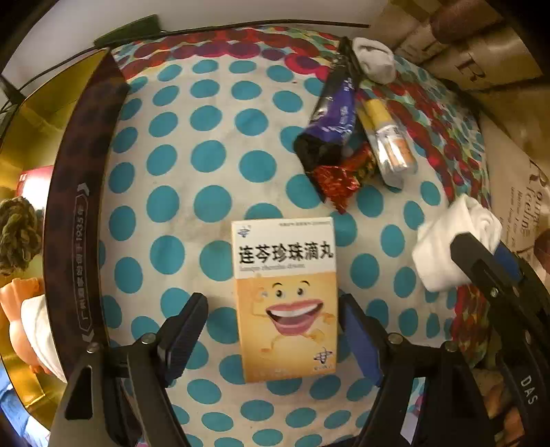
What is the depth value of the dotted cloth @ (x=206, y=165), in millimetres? About 128 millimetres.
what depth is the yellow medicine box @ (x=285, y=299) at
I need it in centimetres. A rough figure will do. It's 10 centimetres away.
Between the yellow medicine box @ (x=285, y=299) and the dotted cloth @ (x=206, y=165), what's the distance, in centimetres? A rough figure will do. Best guess: 10 centimetres.
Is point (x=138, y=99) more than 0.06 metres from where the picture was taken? Yes.
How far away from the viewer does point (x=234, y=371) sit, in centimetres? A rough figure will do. 12 centimetres or so.
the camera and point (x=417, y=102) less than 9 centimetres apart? No.
